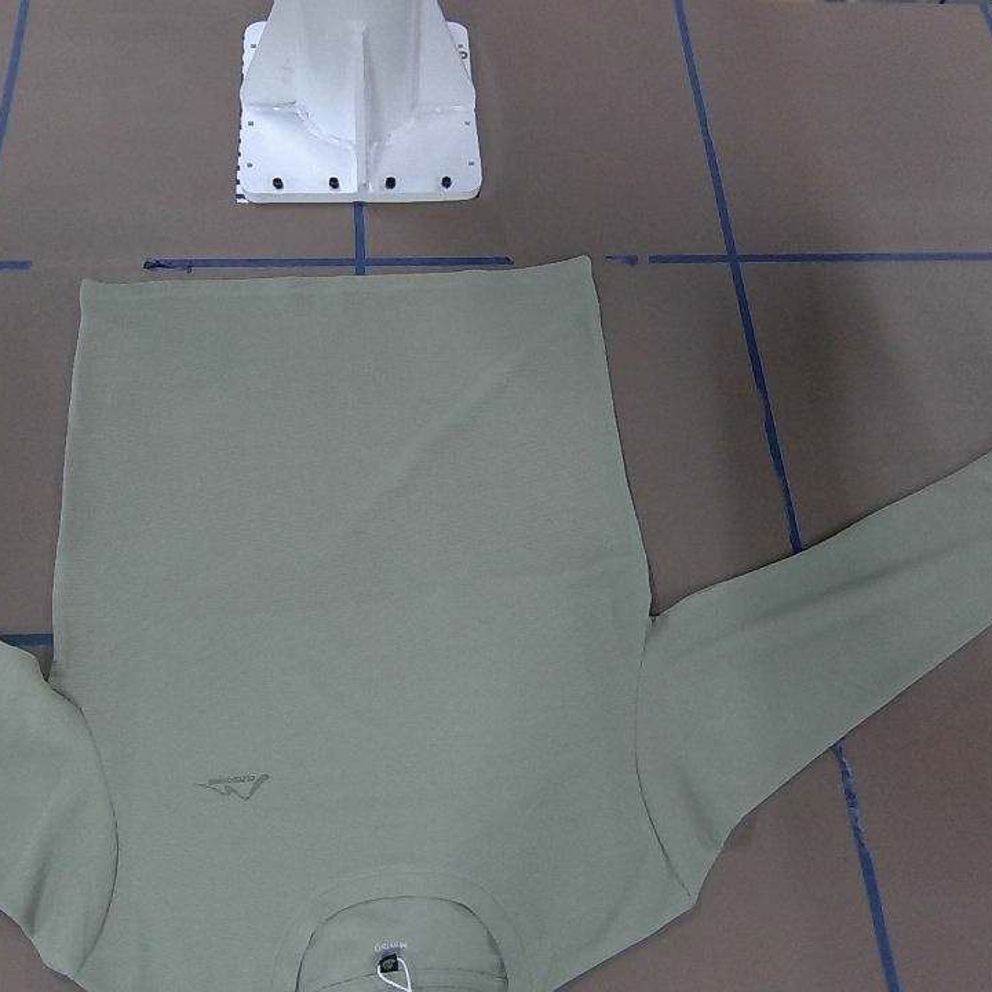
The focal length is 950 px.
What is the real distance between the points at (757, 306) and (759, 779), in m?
0.492
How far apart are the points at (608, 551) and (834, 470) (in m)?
0.248
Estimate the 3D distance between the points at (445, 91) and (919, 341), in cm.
57.6
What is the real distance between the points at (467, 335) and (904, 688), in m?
0.520
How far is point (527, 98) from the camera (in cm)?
111.7
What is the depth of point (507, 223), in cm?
102.8
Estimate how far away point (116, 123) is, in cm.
106.7
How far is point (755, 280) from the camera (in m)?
1.016
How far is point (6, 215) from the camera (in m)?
1.007
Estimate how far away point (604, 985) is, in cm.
72.6
